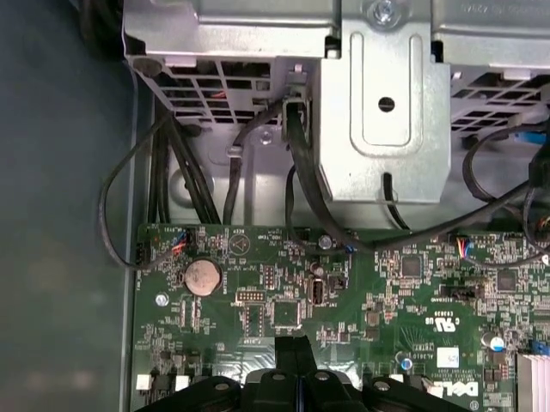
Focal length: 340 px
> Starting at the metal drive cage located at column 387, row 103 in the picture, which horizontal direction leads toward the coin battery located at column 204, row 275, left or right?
left
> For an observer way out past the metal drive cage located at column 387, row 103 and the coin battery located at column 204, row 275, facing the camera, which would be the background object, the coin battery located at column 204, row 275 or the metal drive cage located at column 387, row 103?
the metal drive cage
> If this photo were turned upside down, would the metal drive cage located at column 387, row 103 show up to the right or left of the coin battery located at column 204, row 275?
left
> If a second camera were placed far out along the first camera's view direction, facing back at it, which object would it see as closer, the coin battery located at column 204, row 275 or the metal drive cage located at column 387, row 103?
the coin battery
